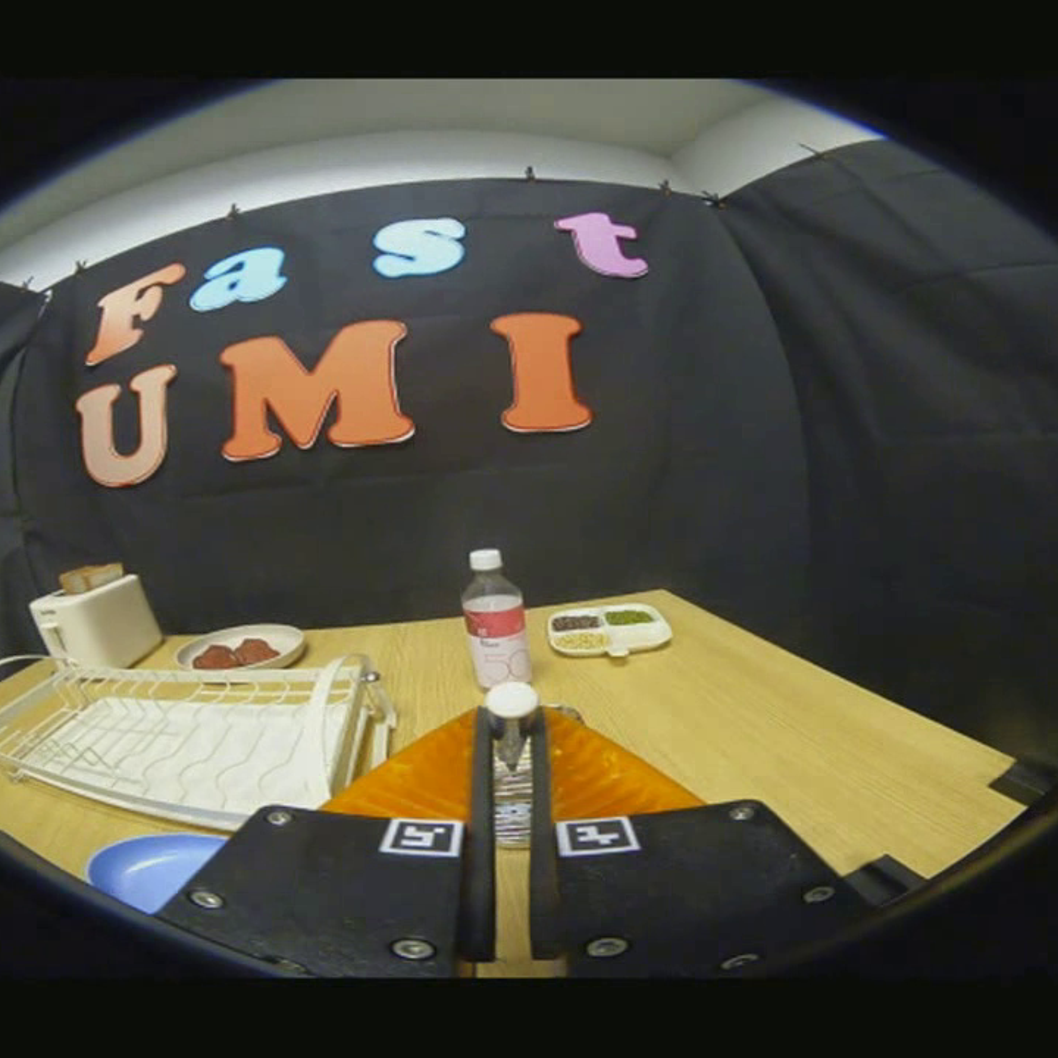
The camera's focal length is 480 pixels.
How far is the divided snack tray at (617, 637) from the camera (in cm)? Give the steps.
True span ≈ 16.1 cm
Edges: (547, 630), (670, 630)
Span in pixels = 670 - 547 = 123 px
Distance = focal length * true span / span in pixels = 480 * 16.1 / 123 = 62.8 cm
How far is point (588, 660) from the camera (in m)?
0.55
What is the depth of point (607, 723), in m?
0.40
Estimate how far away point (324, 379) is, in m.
0.71
